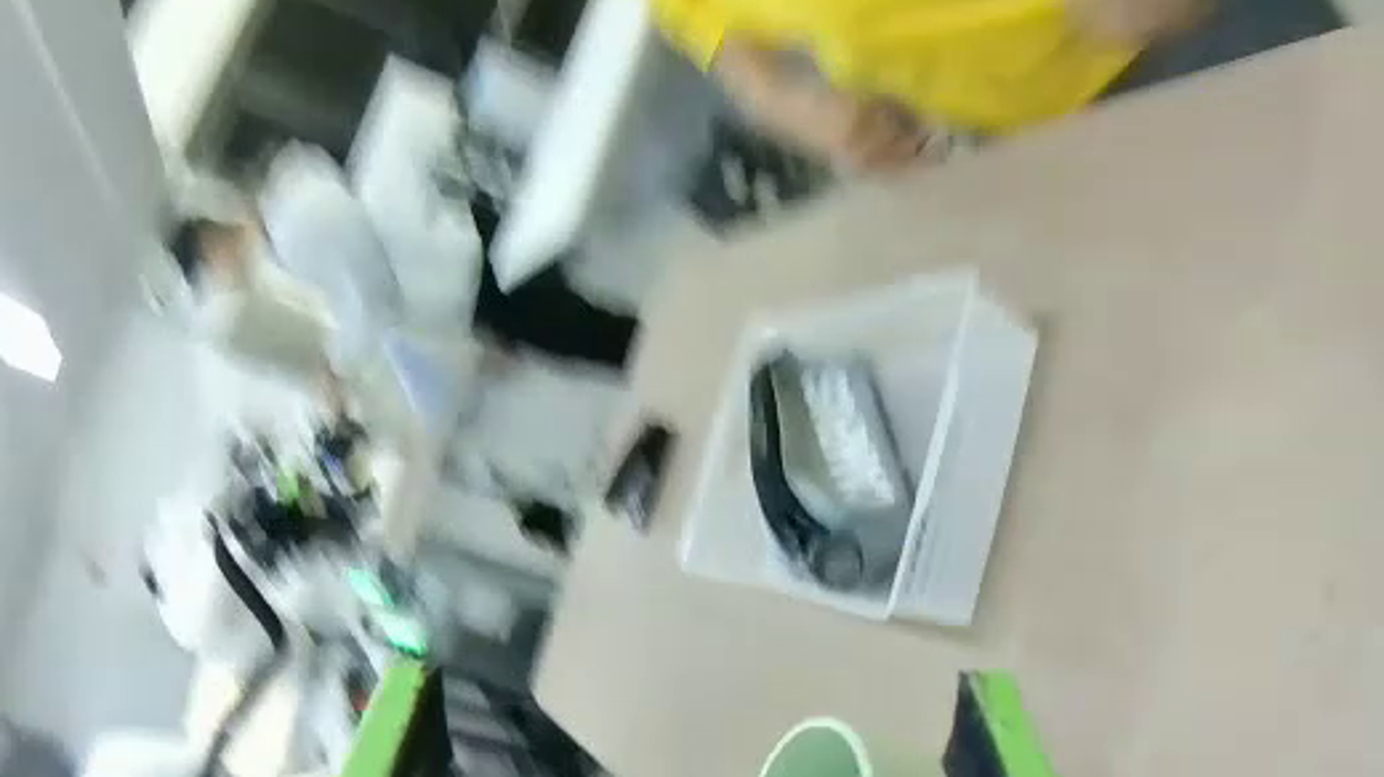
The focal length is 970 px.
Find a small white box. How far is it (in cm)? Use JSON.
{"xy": [908, 331], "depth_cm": 66.4}
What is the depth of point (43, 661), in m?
4.754
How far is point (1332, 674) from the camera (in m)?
0.332
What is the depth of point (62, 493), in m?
4.873
